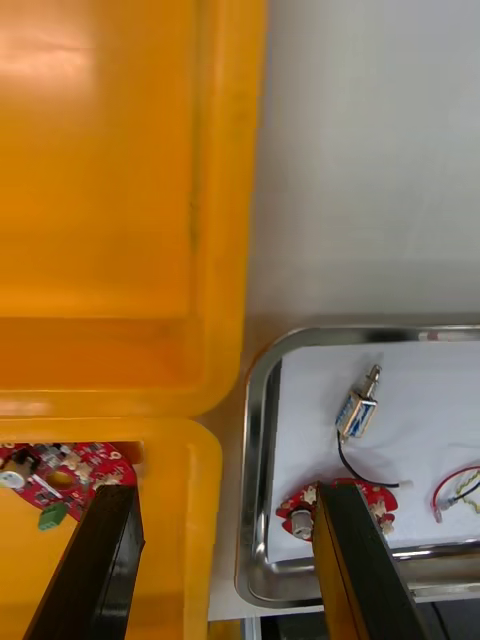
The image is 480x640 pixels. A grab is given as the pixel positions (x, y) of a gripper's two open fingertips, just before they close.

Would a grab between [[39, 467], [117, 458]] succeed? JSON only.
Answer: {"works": false, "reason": "misses"}

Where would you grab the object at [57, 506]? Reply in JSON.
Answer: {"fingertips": [[44, 494], [63, 525]]}

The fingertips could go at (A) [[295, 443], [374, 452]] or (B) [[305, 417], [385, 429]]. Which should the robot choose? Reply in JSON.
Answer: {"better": "B", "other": "misses"}

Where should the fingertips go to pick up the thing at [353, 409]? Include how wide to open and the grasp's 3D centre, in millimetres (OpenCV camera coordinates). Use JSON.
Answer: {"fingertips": [[334, 392], [383, 402]], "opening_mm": 39, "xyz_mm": [89, 60, 271]}

